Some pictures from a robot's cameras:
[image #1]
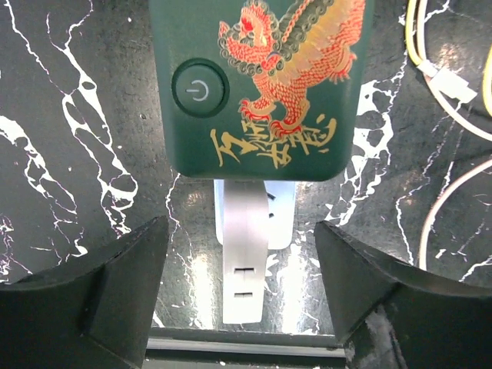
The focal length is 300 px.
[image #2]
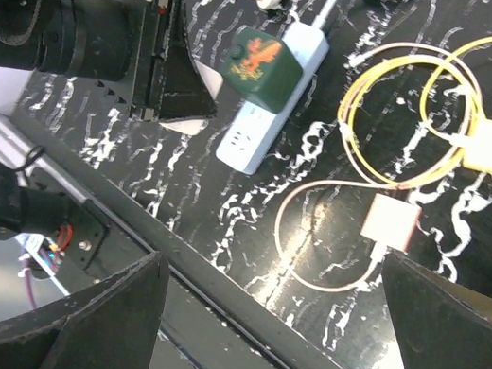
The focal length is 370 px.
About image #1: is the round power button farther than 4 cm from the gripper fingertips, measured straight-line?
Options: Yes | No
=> Yes
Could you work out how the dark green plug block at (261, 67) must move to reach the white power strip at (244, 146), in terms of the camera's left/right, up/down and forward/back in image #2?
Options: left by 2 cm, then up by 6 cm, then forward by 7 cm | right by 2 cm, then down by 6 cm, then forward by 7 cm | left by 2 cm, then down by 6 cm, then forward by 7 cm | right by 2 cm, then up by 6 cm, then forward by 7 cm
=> left by 2 cm, then down by 6 cm, then forward by 7 cm
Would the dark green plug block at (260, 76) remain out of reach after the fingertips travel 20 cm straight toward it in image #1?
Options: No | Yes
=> No
